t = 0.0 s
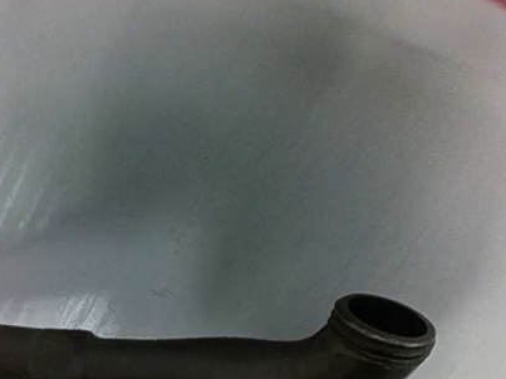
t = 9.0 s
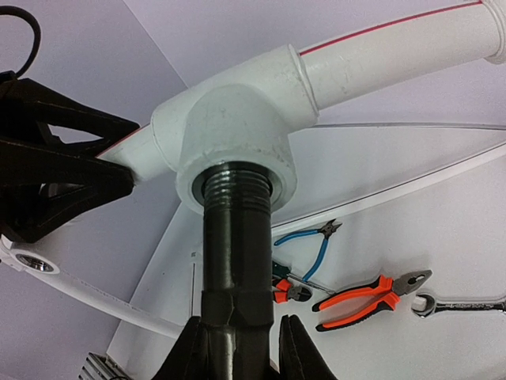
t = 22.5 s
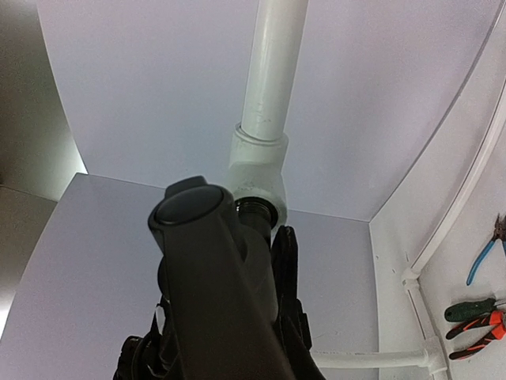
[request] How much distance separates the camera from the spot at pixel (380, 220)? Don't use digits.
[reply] seventy centimetres
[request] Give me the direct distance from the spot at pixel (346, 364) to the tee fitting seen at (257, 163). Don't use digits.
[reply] thirty-five centimetres
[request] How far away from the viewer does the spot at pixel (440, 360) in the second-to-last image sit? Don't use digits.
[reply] twenty-six centimetres
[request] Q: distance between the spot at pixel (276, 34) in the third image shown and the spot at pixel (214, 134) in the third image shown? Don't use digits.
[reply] fifty-two centimetres
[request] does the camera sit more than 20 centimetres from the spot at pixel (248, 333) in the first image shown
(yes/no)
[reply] no
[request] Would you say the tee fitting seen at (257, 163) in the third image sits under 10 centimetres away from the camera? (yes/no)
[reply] no
